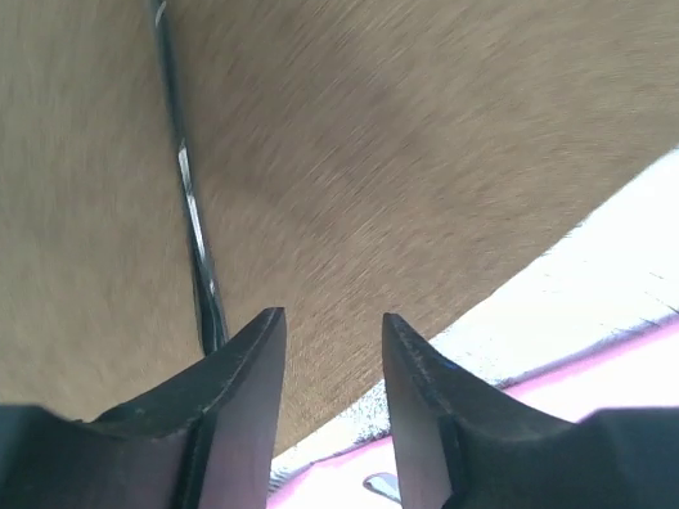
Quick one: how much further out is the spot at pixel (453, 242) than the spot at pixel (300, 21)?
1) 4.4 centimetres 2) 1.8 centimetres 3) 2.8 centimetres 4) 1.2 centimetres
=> 1)
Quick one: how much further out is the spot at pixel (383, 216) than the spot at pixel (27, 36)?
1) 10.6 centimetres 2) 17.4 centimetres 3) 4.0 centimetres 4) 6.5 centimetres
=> 3)
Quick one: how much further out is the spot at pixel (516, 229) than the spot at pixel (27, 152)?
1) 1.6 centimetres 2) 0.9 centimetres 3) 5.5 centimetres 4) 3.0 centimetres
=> 4)
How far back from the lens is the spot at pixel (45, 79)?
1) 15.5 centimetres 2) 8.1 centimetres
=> 1)
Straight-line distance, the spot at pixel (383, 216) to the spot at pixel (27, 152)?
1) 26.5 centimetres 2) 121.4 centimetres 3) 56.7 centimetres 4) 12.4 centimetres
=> 4)
